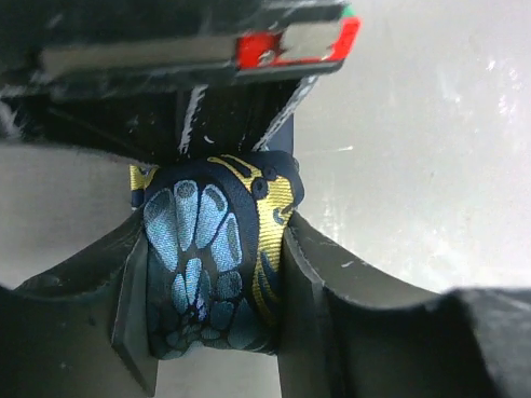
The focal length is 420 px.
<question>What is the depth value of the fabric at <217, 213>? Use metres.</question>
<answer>0.107</answer>
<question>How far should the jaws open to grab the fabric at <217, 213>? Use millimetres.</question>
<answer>28</answer>
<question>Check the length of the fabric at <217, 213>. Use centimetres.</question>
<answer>4.9</answer>
